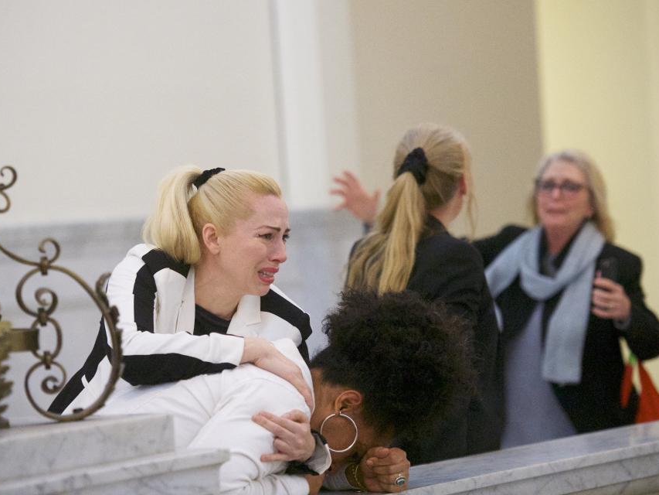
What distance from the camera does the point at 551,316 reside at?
9.60m

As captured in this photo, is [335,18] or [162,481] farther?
[335,18]

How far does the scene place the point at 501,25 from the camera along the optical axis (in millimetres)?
14496

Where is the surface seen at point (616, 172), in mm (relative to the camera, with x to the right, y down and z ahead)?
(2424, -637, 18008)

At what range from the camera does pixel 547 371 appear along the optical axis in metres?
9.03

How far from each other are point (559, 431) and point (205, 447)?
5064mm

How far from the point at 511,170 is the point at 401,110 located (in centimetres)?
136

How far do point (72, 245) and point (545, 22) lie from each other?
861 centimetres

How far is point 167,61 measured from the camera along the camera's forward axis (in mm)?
12239

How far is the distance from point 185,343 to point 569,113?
1412 centimetres

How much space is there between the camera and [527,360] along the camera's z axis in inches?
373

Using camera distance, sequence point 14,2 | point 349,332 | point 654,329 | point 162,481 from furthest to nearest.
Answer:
point 14,2 > point 654,329 > point 349,332 > point 162,481

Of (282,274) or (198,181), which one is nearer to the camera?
(198,181)

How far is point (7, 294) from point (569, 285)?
2.72 metres

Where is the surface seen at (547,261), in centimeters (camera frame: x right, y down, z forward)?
(103, 7, 1010)

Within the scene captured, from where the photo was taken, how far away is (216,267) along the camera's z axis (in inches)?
212

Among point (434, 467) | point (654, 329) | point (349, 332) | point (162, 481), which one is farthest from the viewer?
point (654, 329)

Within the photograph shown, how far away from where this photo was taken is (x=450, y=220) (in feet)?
23.1

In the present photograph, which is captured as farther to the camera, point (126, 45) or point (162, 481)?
point (126, 45)

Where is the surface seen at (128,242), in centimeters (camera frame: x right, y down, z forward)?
(-106, -3, 1124)

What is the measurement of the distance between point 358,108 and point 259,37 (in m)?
0.74

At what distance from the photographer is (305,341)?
547 cm

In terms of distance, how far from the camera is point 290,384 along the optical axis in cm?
458
